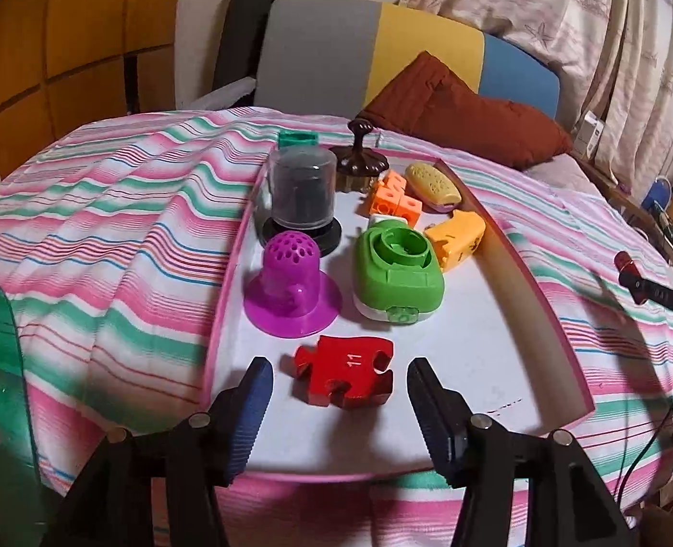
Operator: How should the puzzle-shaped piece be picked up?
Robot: Grip it gently by opposite sides.
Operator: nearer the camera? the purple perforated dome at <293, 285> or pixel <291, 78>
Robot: The purple perforated dome at <293, 285>.
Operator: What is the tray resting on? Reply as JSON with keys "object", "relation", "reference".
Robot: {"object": "tray", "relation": "on", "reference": "striped cloth"}
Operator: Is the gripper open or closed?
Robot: The gripper is open.
